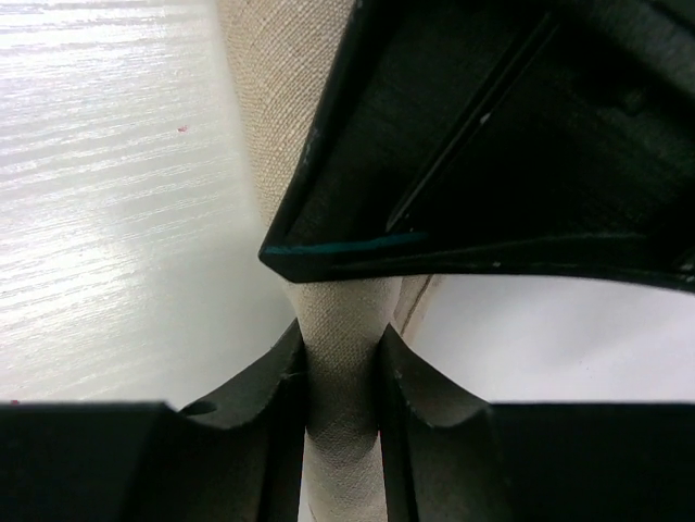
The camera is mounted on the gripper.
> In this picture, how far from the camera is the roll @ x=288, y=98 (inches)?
4in
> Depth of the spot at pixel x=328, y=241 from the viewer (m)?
0.10m
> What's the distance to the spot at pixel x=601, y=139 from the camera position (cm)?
7cm
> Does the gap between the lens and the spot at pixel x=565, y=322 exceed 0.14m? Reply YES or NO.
YES
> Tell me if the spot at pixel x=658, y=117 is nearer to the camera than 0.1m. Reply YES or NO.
YES
